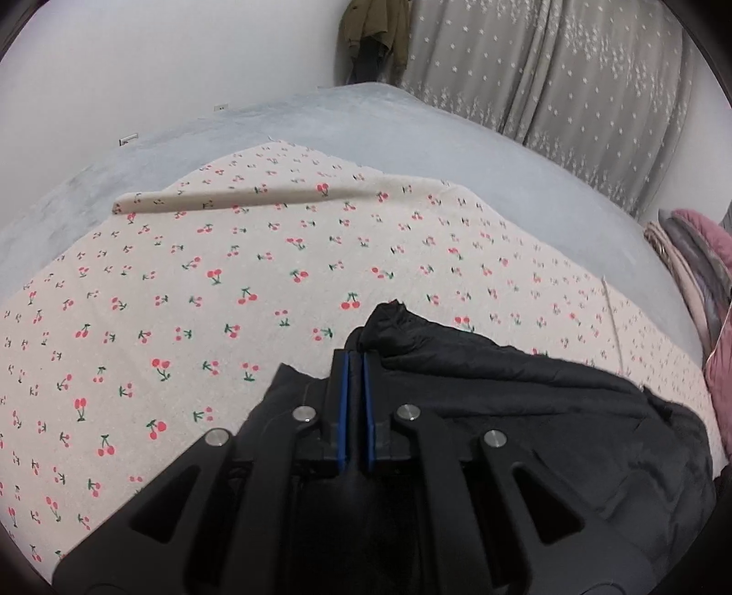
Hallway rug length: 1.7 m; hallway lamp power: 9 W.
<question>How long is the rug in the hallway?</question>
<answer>1.7 m</answer>
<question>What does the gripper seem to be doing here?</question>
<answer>It seems to be handling a dark piece of clothing, perhaps to fold or arrange it.</answer>
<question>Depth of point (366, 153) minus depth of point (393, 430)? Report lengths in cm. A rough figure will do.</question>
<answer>36 centimeters</answer>
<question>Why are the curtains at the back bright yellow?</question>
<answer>They aren't yellow; the curtains are grey with a pale pattern.</answer>
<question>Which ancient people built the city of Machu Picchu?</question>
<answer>The Inca built Machu Picchu in the 15th century.</answer>
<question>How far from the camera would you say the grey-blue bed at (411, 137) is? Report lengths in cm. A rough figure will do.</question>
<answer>55 centimeters</answer>
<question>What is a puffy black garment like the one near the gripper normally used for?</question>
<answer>It is normally worn to keep a person warm in cold weather.</answer>
